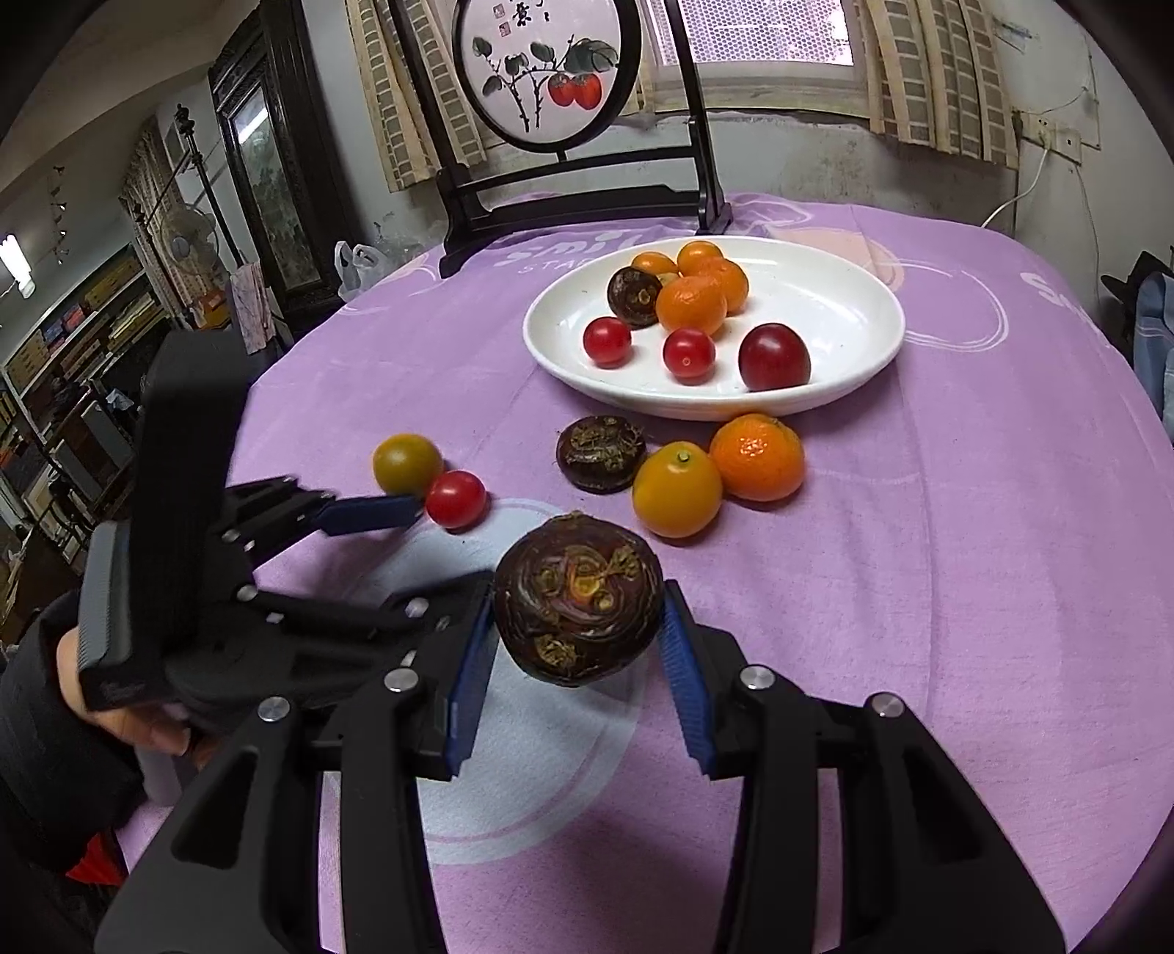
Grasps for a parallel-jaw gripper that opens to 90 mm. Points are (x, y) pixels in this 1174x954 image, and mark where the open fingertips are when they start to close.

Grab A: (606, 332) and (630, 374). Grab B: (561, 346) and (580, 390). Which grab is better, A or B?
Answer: A

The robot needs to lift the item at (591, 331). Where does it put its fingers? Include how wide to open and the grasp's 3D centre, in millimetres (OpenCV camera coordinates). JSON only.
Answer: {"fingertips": [[579, 350], [639, 360]], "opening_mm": 45, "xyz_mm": [17, -80, 280]}

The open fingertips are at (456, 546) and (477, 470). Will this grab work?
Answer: Yes

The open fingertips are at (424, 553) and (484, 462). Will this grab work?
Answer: Yes

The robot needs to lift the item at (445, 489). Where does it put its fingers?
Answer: [[445, 558], [476, 461]]

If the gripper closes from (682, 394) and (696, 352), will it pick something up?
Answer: Yes

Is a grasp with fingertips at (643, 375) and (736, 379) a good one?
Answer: Yes

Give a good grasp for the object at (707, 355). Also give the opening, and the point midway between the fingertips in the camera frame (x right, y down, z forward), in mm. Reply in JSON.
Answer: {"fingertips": [[651, 370], [731, 371]], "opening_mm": 47, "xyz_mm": [63, -63, 249]}

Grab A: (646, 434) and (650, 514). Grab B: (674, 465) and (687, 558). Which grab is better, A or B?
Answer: B

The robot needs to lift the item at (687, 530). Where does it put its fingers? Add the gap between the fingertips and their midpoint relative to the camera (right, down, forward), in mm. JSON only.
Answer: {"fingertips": [[603, 471], [773, 534]], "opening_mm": 83, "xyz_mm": [43, 8, 189]}

